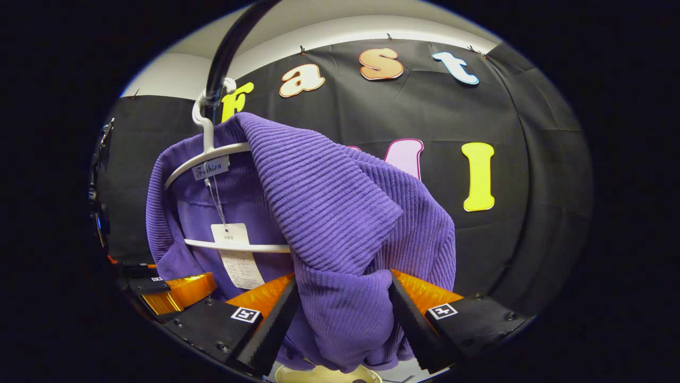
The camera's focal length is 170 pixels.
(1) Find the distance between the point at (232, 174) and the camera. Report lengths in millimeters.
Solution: 120 mm.
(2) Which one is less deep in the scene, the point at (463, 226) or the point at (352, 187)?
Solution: The point at (352, 187).
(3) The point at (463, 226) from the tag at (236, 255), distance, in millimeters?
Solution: 692 mm.
